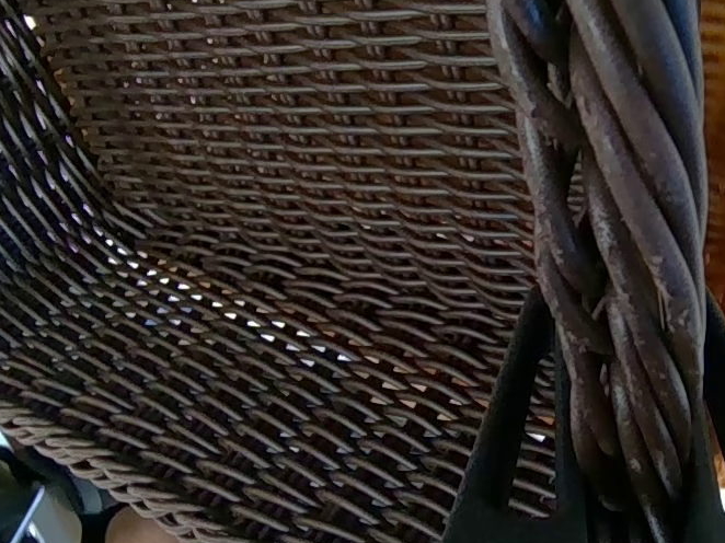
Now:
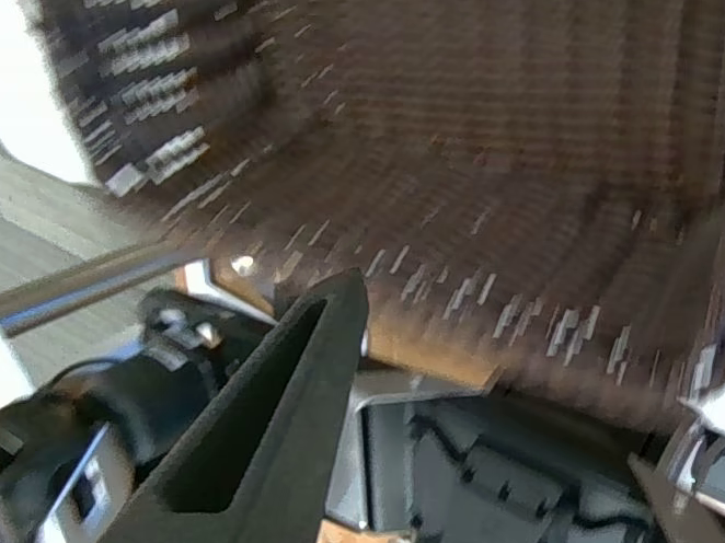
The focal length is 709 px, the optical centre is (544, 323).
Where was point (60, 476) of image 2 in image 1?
[0, 542]
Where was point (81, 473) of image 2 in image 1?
[23, 536]
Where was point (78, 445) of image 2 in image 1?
[17, 508]
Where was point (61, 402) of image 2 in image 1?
out of view
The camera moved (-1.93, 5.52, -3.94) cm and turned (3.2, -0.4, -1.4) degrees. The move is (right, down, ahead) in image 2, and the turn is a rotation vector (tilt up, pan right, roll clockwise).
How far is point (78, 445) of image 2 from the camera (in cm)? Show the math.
Same point in image 1: (17, 508)
Lens distortion: small
Corrected for the turn = (17, 508) rotated by (-3.2, 0.4, 1.4) degrees = (12, 537)
Disparity in y = 537 − 445 = 92 px
Pixels from centre = 537 − 323 = 214 px
Depth = (focal length × move down − pixels from centre × move ahead) ÷ disparity = (709 × 5.52 − 214 × (-3.94)) ÷ 92 = (3913.68 − (-843.16)) ÷ 92 = 4756.84 ÷ 92 = 51.7 cm
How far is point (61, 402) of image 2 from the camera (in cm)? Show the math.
Same point in image 1: out of view, so can't triangulate
Depth ≈ 54.1 cm
